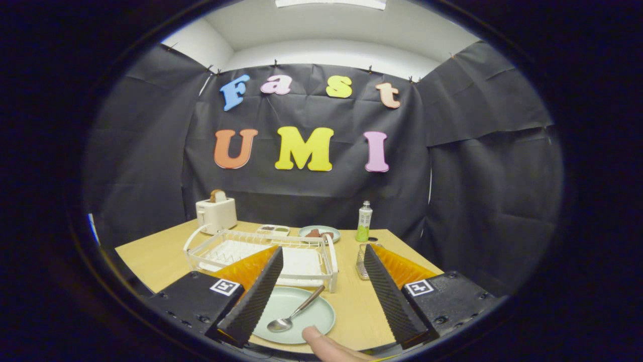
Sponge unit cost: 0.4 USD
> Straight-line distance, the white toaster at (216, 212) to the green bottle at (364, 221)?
64.5 cm
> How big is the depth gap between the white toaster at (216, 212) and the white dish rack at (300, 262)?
11.1 cm
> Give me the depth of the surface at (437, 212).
84.6 cm
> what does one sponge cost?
0.4 USD
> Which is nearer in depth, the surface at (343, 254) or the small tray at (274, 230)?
the surface at (343, 254)
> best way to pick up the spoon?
Grip it by the handle
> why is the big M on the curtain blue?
It isn't blue, the M is yellow.
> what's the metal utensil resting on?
The spoon is resting on a pale green plate.
